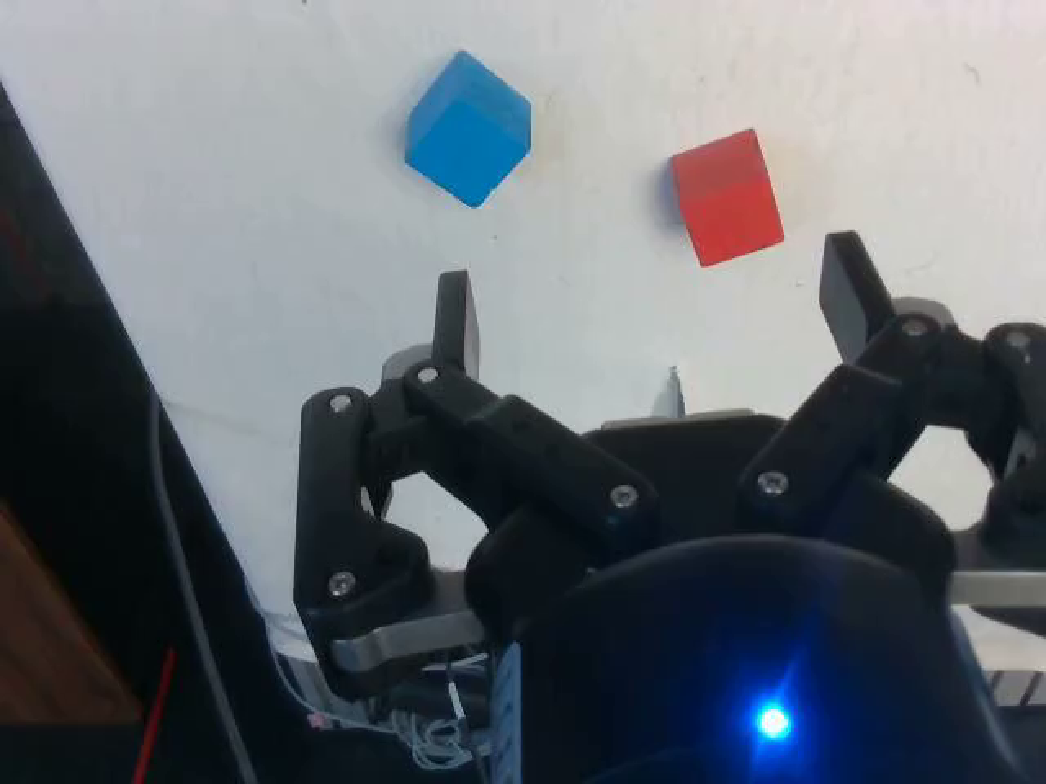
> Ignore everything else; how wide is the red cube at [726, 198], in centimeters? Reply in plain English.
The width across the red cube at [726, 198] works out to 5 cm.
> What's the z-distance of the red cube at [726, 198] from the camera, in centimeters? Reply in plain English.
The range from the camera to the red cube at [726, 198] is 55 cm.
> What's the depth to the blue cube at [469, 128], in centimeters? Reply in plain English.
The blue cube at [469, 128] sits 52 cm from the camera.
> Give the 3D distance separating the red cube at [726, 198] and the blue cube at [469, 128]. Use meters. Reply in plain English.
The actual distance between the red cube at [726, 198] and the blue cube at [469, 128] is close to 0.15 m.
